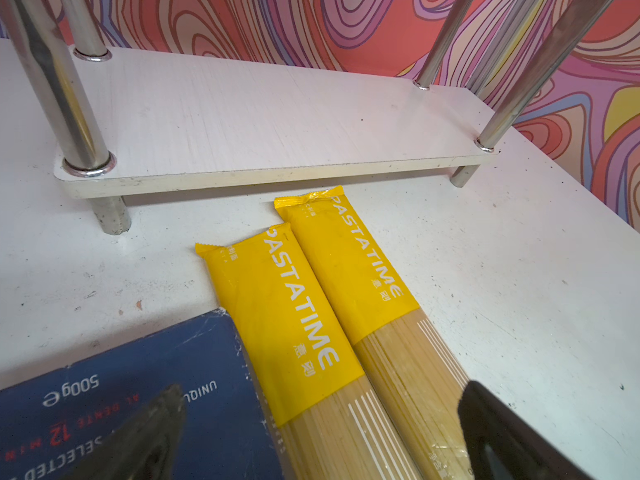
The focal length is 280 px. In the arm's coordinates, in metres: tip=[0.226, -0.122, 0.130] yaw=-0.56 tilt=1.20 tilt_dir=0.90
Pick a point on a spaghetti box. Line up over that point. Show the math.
Spaghetti box: at (2, 444)
Where the gripper would land: (268, 451)
Gap right in the picture ≈ -0.110 m
Gap up in the picture ≈ -0.007 m (as if seen from straight overhead; perspective puts the point's pixel above the landing spot)
Picture right, in the arm's axes = (cos(yaw), sin(yaw)) = (cos(-0.56), sin(-0.56)) = (0.847, -0.531)
Picture up, in the arm's axes = (-sin(yaw), cos(yaw)) = (0.531, 0.847)
Move = gap right · picture right + gap up · picture up = -0.110 · (0.847, -0.531) + (-0.007) · (0.531, 0.847) = (-0.097, 0.052) m
New position = tip + move = (0.226, -0.122) + (-0.097, 0.052) = (0.129, -0.070) m
Length of the move = √((-0.097)² + 0.052²) = 0.110 m
Lined up before moving (within 0.02 m)? 0.110 ≥ 0.02, so no
